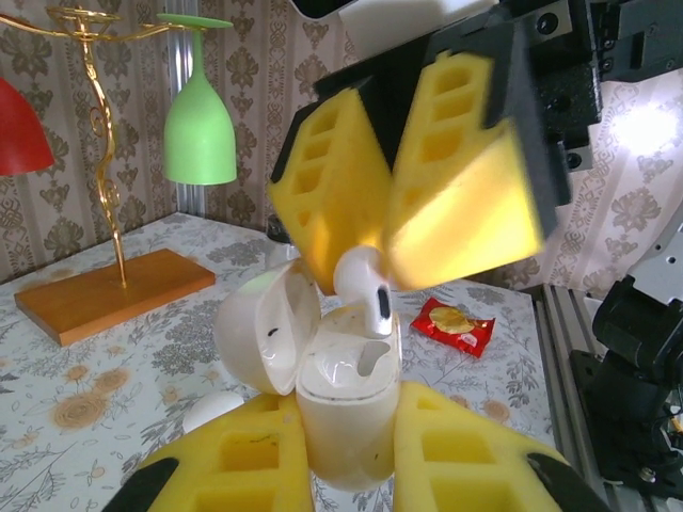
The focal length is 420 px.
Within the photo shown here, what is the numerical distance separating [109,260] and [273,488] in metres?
0.693

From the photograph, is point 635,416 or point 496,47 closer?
point 496,47

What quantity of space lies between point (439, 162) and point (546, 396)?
46.6cm

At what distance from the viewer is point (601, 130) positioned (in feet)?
2.053

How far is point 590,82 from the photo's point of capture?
0.121 m

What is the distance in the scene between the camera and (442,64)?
0.112 meters

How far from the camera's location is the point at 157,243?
0.723 meters

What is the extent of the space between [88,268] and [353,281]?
659 millimetres

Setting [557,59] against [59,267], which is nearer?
[557,59]

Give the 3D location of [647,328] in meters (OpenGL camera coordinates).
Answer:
(0.277, -0.065, -0.377)

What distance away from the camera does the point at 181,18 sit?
0.405 meters

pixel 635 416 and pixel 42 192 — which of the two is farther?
pixel 42 192

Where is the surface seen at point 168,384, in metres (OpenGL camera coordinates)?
(-0.182, -0.131, -0.424)

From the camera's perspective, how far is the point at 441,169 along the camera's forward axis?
8.9 cm

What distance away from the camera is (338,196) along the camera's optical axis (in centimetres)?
11.2

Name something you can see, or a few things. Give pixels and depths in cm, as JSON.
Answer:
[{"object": "socket", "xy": [368, 357], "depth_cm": 8.4}, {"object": "case", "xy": [347, 421], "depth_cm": 7.3}]

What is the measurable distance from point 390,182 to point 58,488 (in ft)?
1.166

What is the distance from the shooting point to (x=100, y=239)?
718mm
